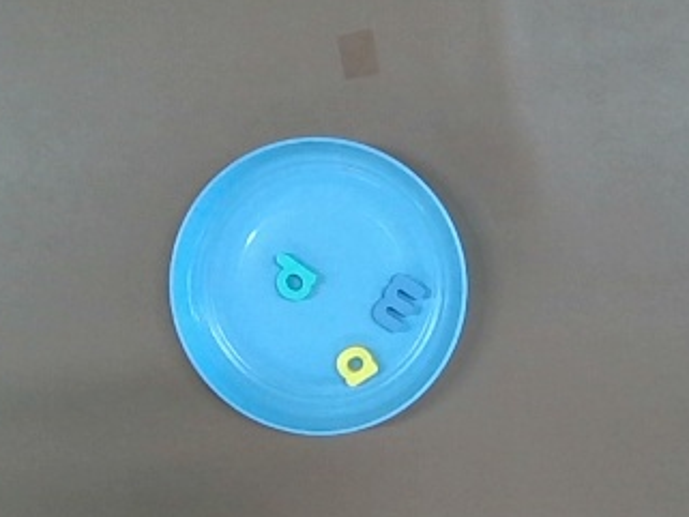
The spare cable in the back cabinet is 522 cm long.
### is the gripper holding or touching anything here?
Nothing is seen being held or touched in this photo.

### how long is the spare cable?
522 cm

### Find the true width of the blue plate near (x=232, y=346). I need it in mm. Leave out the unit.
198

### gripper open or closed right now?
Can't tell, it's not in view

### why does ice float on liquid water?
Ice is less dense than liquid water because its molecules freeze into a more open structure.

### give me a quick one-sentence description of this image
A round blue plate sits on a brown surface with three letter-shaped pieces in it, one green, one yellow and one grey-blue.

